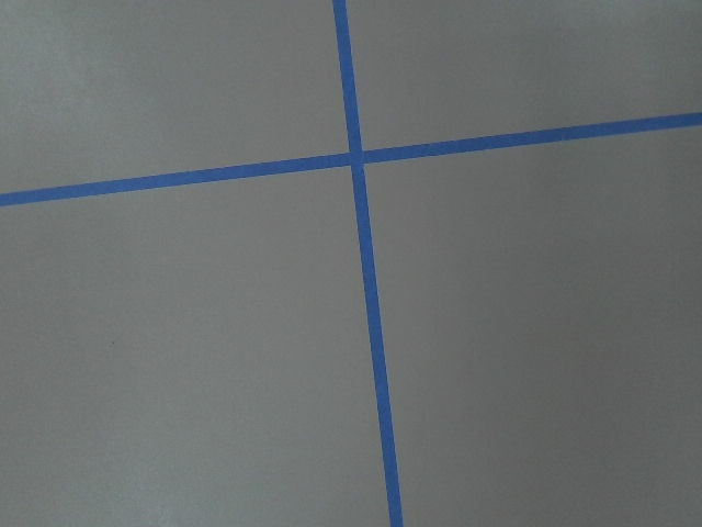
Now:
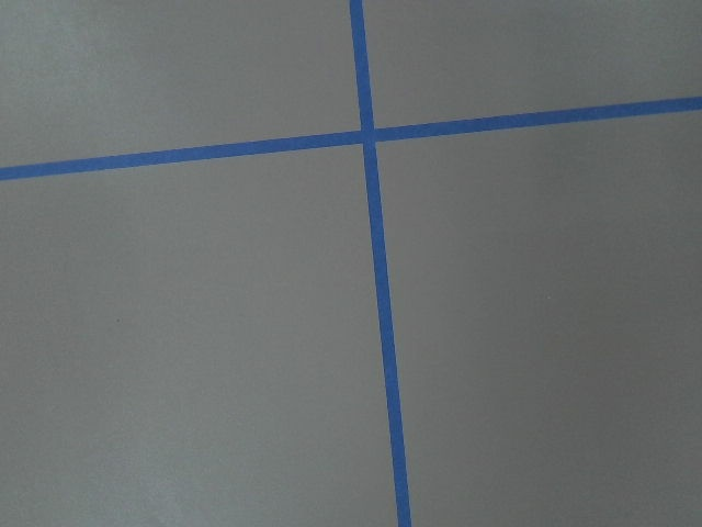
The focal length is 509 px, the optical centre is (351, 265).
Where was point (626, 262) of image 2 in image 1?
[612, 278]
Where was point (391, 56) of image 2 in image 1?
[377, 80]
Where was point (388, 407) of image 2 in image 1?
[381, 424]
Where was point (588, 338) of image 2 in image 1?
[576, 353]
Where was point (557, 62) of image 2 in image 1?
[540, 82]
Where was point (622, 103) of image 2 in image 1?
[604, 122]
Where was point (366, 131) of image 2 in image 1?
[355, 153]
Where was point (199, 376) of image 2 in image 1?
[194, 395]
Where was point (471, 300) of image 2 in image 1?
[460, 317]
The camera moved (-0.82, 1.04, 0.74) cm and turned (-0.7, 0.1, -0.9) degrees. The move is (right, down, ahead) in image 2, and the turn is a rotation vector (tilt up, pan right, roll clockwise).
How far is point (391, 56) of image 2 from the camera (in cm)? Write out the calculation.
Same point in image 1: (377, 80)
Lens distortion: small
With the camera's turn undone = (377, 80) rotated by (0.7, -0.1, 0.9) degrees = (379, 73)
Parallax in y = 73 - 56 = 17 px
Pixels from centre = 73 - 265 = -192 px
Depth = (focal length × move down - pixels from centre × move ahead) / parallax = (509 × 1.04 - (-192) × 0.74) / 17 = (529.36 - (-142.08)) / 17 = 671.44 / 17 = 39.5 cm
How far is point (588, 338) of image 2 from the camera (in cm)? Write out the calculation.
Same point in image 1: (576, 353)
Lens distortion: small
With the camera's turn undone = (576, 353) rotated by (0.7, -0.1, 0.9) degrees = (573, 350)
Parallax in x = 573 - 588 = -15 px
Pixels from centre = 573 - 351 = 222 px
Depth = (focal length × move right - pixels from centre × move ahead) / parallax = (509 × (-0.82) - 222 × 0.74) / (-15) = (-417.38 - 164.28) / (-15) = -581.66 / (-15) = 38.8 cm
